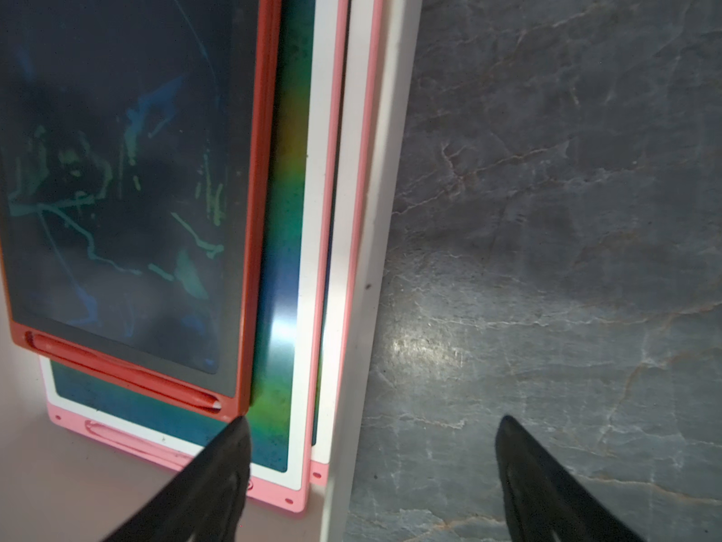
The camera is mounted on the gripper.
the red-framed tablet fingertip range (millimeters) = 157
